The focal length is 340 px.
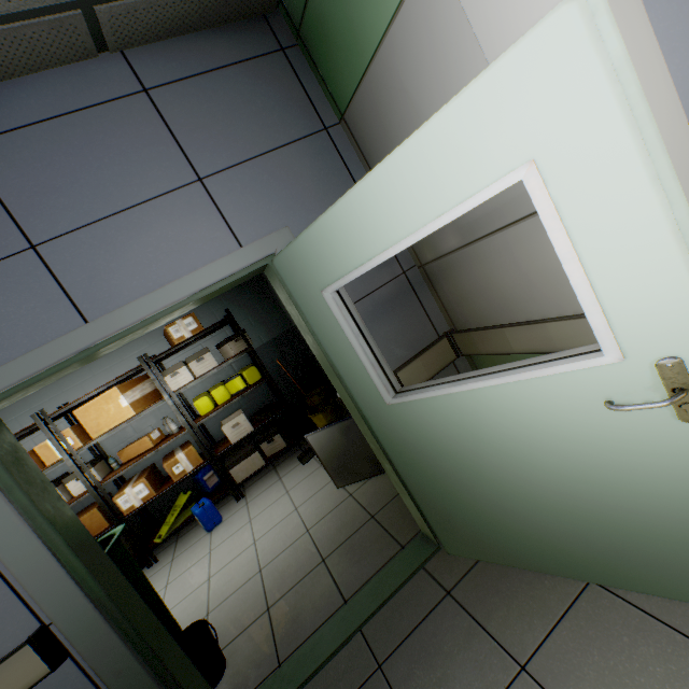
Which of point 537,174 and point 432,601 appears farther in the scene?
point 432,601

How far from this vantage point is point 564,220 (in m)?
1.00

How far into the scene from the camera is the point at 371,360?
68.1 inches

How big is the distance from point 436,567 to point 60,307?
246 cm

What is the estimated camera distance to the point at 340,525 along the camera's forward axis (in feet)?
9.73

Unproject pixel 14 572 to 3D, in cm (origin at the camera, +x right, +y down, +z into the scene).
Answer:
(-140, 96, 146)

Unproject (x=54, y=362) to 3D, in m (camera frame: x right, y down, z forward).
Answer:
(-1.30, 0.08, 1.54)

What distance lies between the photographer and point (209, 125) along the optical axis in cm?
183

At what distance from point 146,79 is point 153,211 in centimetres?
68

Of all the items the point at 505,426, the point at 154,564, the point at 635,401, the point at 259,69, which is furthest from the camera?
the point at 154,564

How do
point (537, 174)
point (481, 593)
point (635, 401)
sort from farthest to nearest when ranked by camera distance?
point (481, 593) → point (635, 401) → point (537, 174)

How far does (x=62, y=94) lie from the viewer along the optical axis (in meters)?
1.62

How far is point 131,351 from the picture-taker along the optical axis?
4.92 m

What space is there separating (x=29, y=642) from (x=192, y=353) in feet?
13.2

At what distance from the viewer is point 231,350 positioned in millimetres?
4879

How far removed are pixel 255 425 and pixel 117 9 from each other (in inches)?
166

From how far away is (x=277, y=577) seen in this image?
2.80 metres

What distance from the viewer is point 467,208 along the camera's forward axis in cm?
113

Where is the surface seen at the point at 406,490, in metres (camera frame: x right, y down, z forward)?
(0.38, 0.90, 2.14)

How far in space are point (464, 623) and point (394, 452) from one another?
876 mm

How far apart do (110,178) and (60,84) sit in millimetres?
462

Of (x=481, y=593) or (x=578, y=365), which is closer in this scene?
(x=578, y=365)
